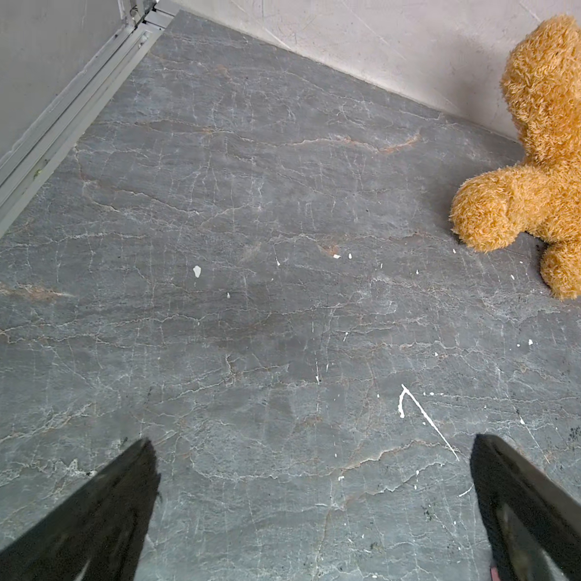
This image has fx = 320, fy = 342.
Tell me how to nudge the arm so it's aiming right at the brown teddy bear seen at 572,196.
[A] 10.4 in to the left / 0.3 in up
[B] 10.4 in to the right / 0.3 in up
B
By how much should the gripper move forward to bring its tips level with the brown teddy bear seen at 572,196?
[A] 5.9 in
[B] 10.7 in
B
